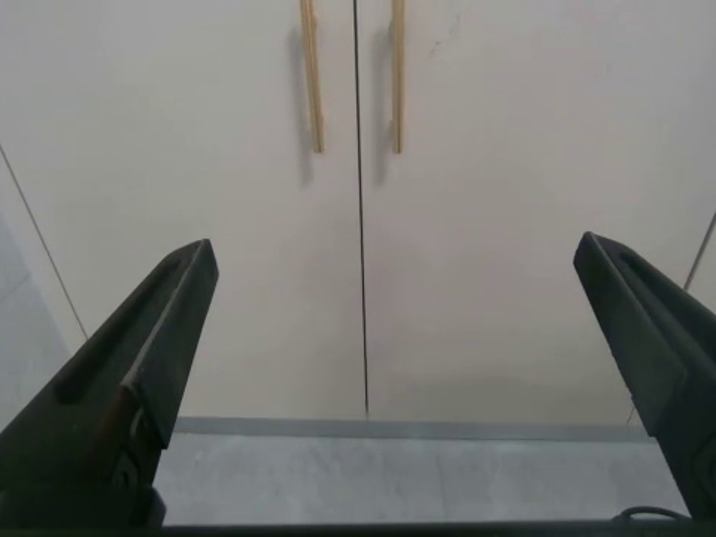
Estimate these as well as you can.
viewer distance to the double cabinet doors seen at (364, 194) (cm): 54
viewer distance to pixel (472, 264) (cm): 58
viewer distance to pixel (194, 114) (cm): 49
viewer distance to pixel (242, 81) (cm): 47
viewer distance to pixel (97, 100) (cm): 49
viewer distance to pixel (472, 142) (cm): 50
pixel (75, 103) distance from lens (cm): 49
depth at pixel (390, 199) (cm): 54
